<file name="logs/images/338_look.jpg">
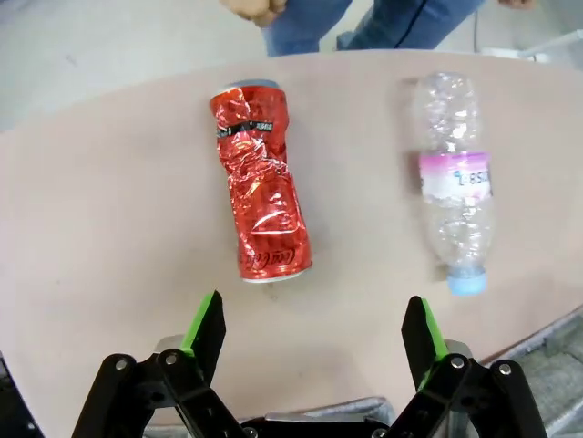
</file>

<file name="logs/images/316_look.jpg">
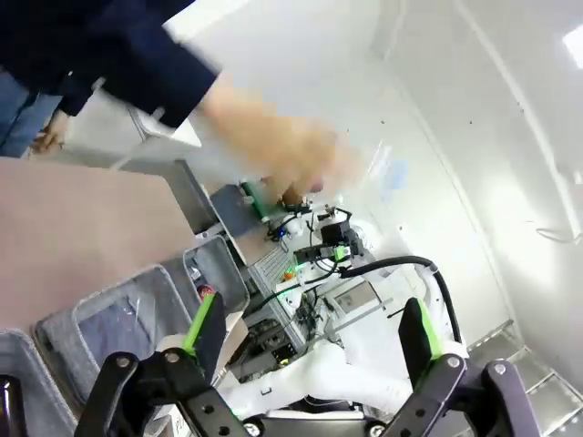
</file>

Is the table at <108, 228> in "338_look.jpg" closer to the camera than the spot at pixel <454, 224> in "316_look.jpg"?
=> Yes.
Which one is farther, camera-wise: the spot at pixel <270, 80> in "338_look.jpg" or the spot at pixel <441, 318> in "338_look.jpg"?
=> The spot at pixel <441, 318> in "338_look.jpg".
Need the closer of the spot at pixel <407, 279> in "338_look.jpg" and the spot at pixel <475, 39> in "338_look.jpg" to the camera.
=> The spot at pixel <407, 279> in "338_look.jpg".
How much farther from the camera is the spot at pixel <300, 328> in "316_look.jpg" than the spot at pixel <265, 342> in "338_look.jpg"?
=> 66.1 inches.
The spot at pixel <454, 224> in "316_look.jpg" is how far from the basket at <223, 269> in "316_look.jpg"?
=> Roughly 92.8 inches.
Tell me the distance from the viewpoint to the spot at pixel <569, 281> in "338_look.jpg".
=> Roughly 11.7 inches.
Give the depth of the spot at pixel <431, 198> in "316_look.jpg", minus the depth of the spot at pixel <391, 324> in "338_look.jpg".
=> 94.9 inches.
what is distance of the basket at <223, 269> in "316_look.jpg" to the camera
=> Roughly 37.5 inches.
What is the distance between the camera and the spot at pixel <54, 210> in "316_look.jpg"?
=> Roughly 22.5 inches.
